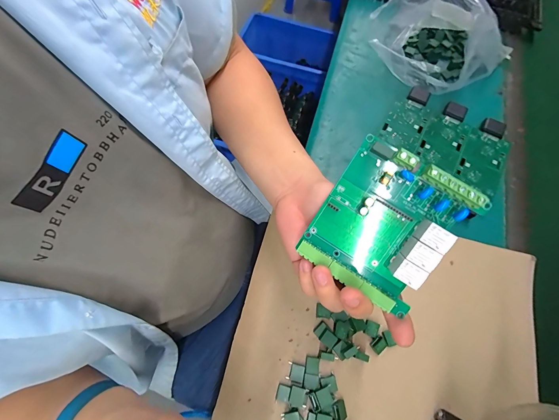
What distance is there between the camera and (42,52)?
0.155m

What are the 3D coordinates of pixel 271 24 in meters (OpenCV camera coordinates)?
(-0.039, -0.930, 1.357)

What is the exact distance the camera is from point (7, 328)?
0.563 feet

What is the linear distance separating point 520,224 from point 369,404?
0.326 m

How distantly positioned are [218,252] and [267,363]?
14.4 centimetres

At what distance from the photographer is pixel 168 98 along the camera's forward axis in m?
0.224

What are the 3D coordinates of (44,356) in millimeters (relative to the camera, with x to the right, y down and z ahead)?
(-182, 113, 210)

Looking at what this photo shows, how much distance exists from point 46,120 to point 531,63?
0.761 meters

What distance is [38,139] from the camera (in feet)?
0.538

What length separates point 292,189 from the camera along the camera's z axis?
27.2cm

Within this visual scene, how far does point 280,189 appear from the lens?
28.6 cm

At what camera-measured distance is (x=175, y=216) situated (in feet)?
0.915

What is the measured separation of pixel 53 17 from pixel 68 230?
134mm

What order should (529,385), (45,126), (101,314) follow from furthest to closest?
(529,385)
(101,314)
(45,126)

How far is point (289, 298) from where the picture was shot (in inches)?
13.48

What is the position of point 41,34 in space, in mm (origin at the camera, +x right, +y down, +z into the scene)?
(-133, -98, 151)

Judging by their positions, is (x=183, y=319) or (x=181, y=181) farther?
(x=183, y=319)

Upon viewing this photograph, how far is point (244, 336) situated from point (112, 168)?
237mm

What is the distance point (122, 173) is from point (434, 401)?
1.313ft

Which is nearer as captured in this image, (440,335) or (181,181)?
(181,181)

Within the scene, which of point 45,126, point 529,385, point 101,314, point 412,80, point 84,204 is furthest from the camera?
point 412,80

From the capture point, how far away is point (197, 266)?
0.318m

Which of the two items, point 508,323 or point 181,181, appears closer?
point 181,181
